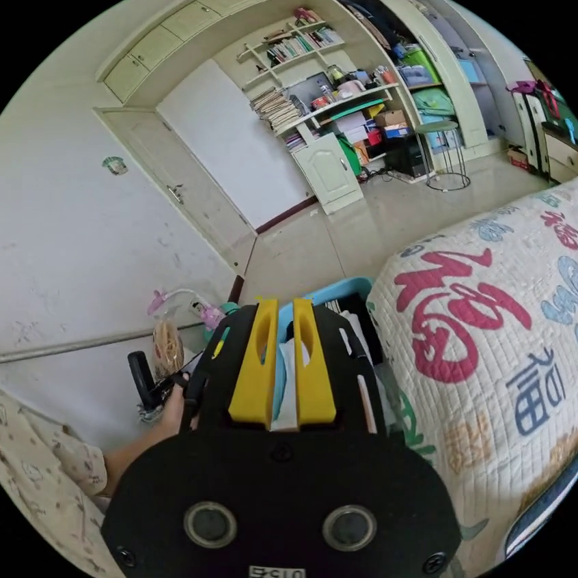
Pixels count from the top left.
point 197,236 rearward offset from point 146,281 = 0.58 meters
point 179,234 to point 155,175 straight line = 0.63 meters
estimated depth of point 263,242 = 2.26 meters
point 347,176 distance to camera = 1.53 meters
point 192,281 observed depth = 1.24 meters
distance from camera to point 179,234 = 1.30 meters
